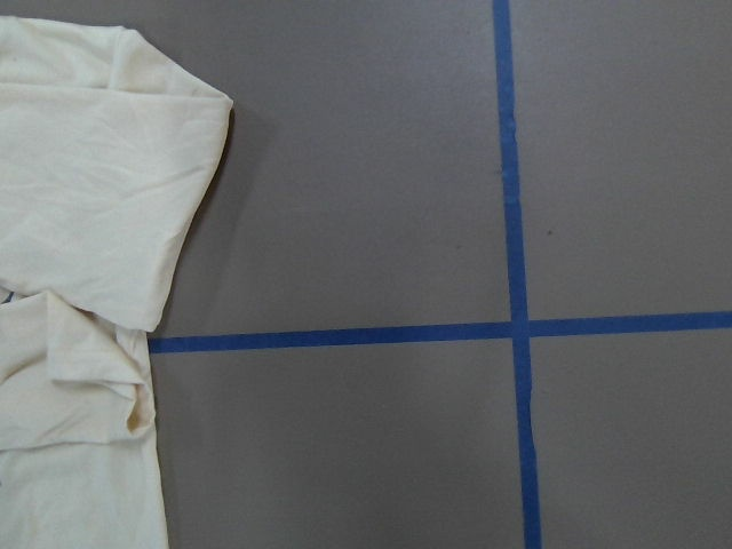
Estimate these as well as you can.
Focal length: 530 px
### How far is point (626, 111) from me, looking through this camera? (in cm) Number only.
31.4

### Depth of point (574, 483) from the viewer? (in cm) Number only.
31.1

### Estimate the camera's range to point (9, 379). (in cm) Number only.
33.8

